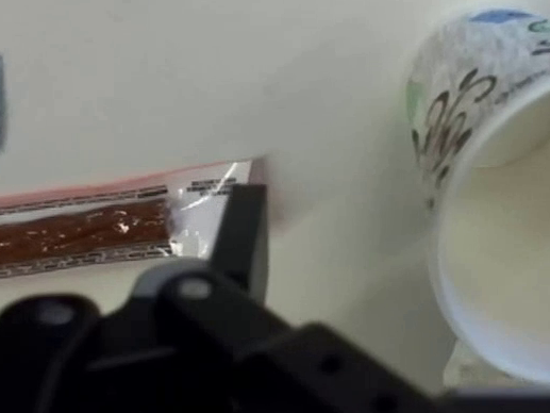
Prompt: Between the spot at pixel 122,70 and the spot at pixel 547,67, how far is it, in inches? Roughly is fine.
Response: Close to 6 in.

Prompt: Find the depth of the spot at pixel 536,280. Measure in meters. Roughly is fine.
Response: Roughly 0.27 m from the viewpoint.

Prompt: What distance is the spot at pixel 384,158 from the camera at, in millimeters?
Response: 294 mm or so.

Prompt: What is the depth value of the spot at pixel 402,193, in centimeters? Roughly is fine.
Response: About 30 cm.

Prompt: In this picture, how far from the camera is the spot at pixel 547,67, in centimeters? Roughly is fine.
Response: Around 18 cm.

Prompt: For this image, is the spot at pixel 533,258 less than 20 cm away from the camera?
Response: No

